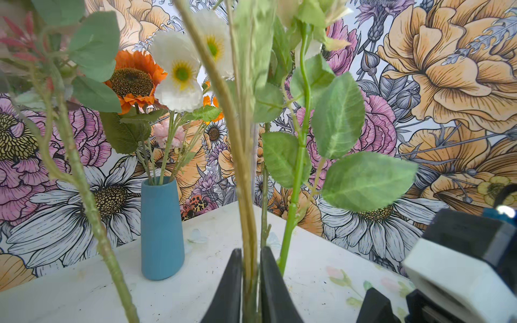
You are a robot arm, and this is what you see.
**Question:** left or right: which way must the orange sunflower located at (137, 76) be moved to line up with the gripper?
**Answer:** Right

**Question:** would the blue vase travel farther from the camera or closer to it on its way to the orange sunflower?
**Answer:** Closer

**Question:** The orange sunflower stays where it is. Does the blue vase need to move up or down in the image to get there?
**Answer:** Up

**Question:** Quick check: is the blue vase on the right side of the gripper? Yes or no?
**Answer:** No

